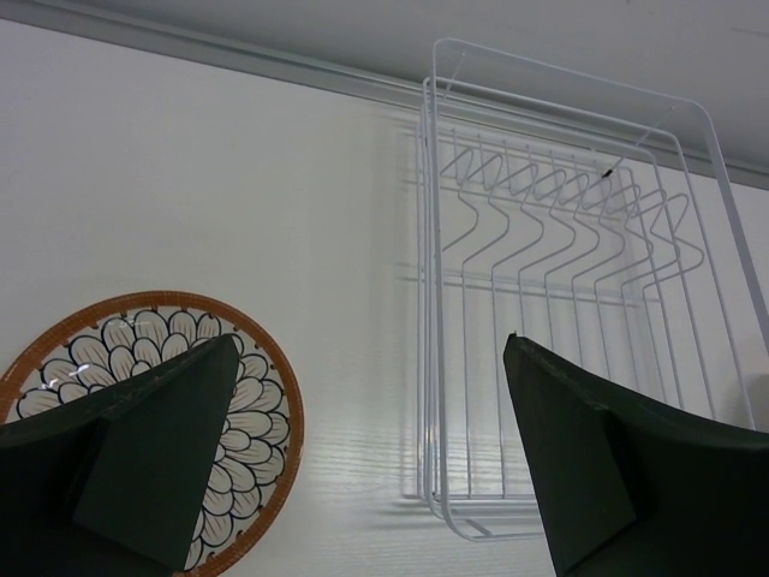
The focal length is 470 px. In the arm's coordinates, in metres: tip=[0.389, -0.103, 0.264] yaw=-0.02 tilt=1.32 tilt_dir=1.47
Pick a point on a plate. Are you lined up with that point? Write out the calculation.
Plate: pixel (124, 335)
Where the gripper would land if lowered straight down: (292, 440)
Error right in the image ~ -0.128 m
Error up in the image ~ 0.071 m
Image right, in the arm's axes = (cos(yaw), sin(yaw)) = (cos(-0.02), sin(-0.02)) = (1.000, -0.020)
Image up, in the arm's axes = (-sin(yaw), cos(yaw)) = (0.020, 1.000)
Move = error right * image right + error up * image up = -0.128 * (1.000, -0.020) + 0.071 * (0.020, 1.000) = (-0.127, 0.074) m
New position = tip + move = (0.389, -0.103) + (-0.127, 0.074) = (0.262, -0.029) m
Distance to move = sqrt((-0.127)**2 + 0.074**2) = 0.147 m
Lined up (within 0.02 m)? 0.147 >= 0.02, so no
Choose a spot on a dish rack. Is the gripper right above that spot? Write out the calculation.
Dish rack: pixel (559, 239)
Where the gripper would land if lowered straight down: (292, 440)
Error right in the image ~ 0.278 m
Error up in the image ~ 0.224 m
Image right, in the arm's axes = (cos(yaw), sin(yaw)) = (cos(-0.02), sin(-0.02)) = (1.000, -0.020)
Image up, in the arm's axes = (-sin(yaw), cos(yaw)) = (0.020, 1.000)
Move = error right * image right + error up * image up = 0.278 * (1.000, -0.020) + 0.224 * (0.020, 1.000) = (0.282, 0.218) m
New position = tip + move = (0.389, -0.103) + (0.282, 0.218) = (0.671, 0.115) m
Distance to move = sqrt(0.282**2 + 0.218**2) = 0.356 m
Lined up (within 0.02 m)? 0.356 >= 0.02, so no
